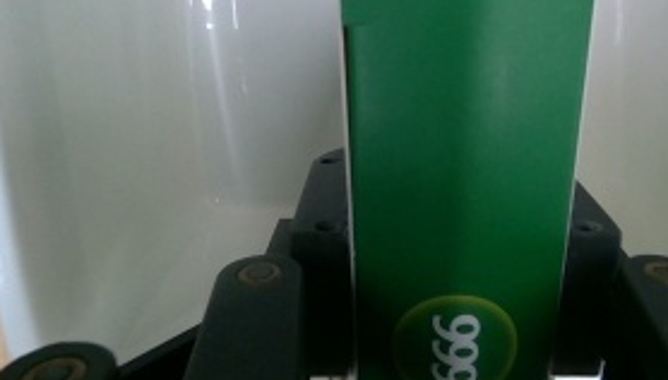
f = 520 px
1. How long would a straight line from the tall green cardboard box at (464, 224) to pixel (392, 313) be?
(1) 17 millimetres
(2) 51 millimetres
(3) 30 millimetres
(1)
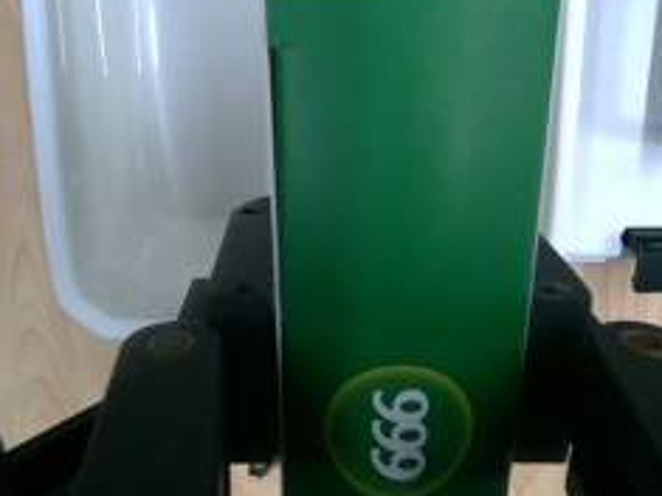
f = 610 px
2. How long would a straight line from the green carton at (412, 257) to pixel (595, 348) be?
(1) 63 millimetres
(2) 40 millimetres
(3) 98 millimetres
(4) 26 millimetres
(4)
